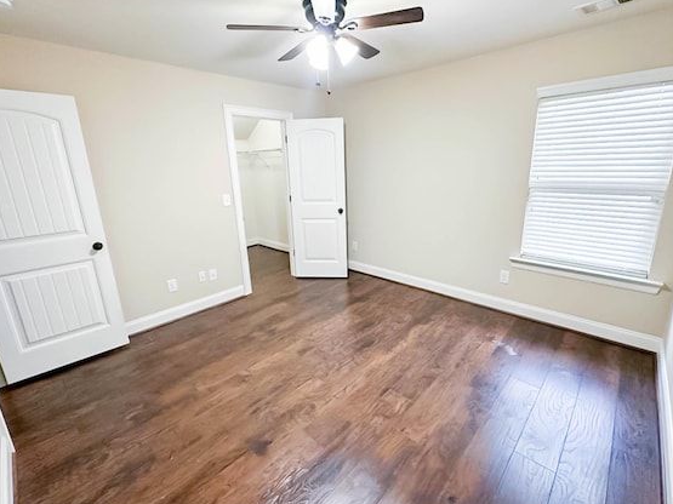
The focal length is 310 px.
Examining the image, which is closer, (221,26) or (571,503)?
(571,503)

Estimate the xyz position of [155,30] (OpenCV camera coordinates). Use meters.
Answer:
(-1.24, -1.53, 2.15)

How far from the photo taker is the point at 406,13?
58.9 inches

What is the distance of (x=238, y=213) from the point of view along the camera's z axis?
11.8 ft

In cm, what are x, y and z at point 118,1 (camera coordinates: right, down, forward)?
(-124, -143, 178)

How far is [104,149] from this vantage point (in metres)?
2.63

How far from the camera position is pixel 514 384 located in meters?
2.13

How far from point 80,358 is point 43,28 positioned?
93.9 inches

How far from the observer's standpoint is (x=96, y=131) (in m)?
2.57

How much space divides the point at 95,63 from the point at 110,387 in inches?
97.8

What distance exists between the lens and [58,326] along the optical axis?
2494 mm

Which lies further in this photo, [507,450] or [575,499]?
[507,450]

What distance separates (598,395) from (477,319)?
1.09 meters

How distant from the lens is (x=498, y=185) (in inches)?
114

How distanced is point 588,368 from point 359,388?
5.51 ft

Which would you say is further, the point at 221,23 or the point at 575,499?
the point at 221,23

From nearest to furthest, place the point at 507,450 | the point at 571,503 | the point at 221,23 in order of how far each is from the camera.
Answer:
the point at 571,503 < the point at 507,450 < the point at 221,23

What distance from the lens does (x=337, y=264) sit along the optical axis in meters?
4.22

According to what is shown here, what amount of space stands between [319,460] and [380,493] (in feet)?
1.13

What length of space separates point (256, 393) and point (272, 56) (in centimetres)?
273

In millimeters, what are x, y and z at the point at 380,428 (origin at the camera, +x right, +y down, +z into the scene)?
(259, 1030, 1843)

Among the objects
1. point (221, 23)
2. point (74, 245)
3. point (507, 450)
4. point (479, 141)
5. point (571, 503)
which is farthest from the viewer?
point (479, 141)

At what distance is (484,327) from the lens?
285 cm
